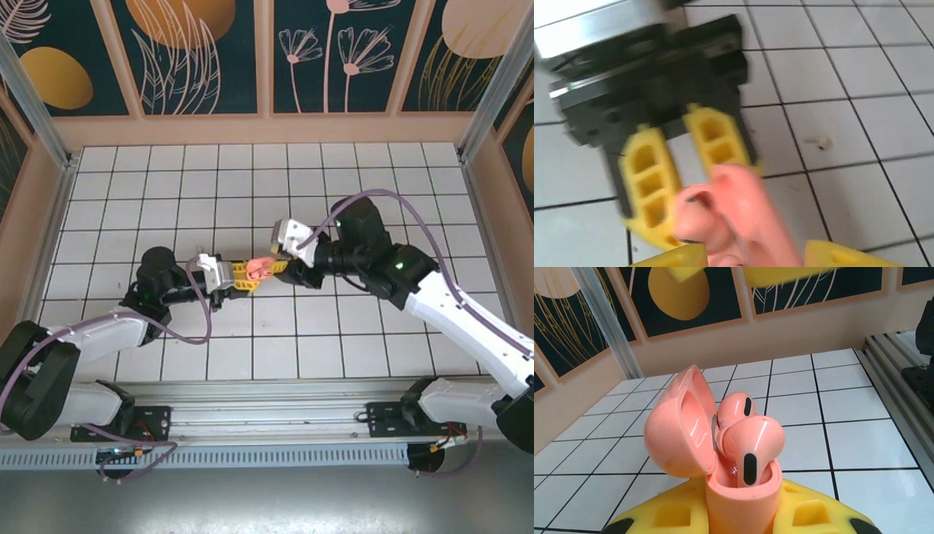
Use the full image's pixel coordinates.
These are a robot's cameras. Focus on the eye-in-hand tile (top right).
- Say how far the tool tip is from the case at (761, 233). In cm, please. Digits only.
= 3.6
